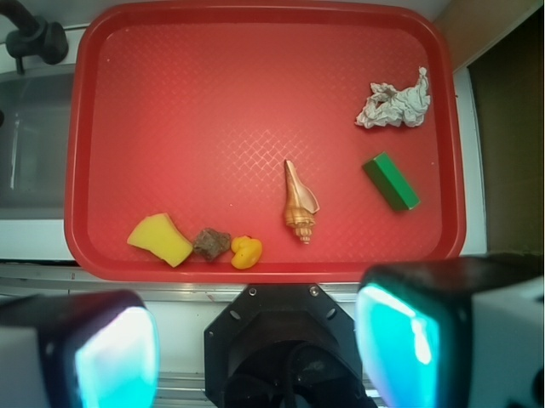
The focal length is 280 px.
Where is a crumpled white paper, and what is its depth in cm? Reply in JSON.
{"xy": [395, 103], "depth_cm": 26.4}
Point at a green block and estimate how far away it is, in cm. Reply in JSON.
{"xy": [392, 180], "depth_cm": 26.0}
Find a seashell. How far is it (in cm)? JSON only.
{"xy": [298, 204], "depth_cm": 26.4}
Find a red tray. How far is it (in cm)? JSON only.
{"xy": [255, 85], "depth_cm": 29.5}
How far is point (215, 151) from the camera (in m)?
0.290
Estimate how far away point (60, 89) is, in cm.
29.7
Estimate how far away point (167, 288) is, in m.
0.281
